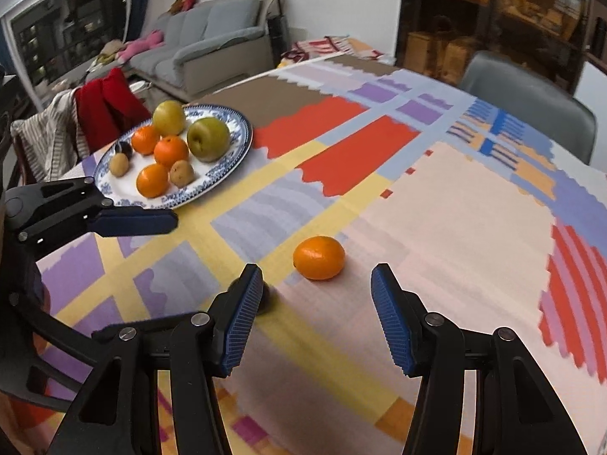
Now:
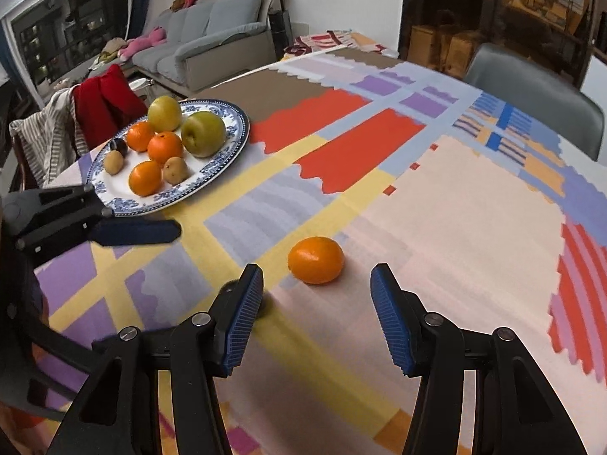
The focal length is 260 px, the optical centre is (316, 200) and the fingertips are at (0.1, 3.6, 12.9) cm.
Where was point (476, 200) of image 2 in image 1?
[468, 203]
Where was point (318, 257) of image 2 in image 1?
[321, 254]
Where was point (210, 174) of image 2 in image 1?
[216, 177]
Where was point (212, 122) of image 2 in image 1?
[217, 127]
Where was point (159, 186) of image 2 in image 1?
[166, 188]
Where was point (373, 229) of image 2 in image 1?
[372, 230]
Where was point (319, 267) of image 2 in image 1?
[322, 264]
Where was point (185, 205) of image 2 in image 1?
[192, 207]
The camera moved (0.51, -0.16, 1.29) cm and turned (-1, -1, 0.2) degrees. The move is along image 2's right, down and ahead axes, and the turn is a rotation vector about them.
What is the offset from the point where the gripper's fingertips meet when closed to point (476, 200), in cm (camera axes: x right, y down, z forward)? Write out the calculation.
In image 1: (468, 203)
Lens distortion: too large to triangulate
Depth ~ 21.7 cm
Right of the camera ~ 15.4 cm
Down from the camera ~ 0.0 cm
Offset = (right, down, depth) - fingertips = (15.4, 0.0, 21.7) - (0.1, 3.6, 12.9) = (15.3, -3.6, 8.8) cm
Is that point where the fingertips would close? no
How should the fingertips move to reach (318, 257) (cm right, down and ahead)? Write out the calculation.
In image 1: (321, 254)
Lens distortion: small
Without the rotation = (321, 254) rotated by (1, 1, -0.2) degrees = (326, 249)
Shift in x = 326 - 318 = 8 px, too small to triangulate
Depth ~ 15.2 cm
Right of the camera = (x - centre x) * depth / focal length = (318 - 316) * 15.2 / 260 = 0.1 cm
Down from the camera = (y - centre y) * depth / focal length = (257 - 200) * 15.2 / 260 = 3.3 cm
Offset = (right, down, depth) - fingertips = (0.1, 3.3, 15.2) - (0.1, 3.6, 12.9) = (0.0, -0.3, 2.3) cm
Is that point where the fingertips would close? no
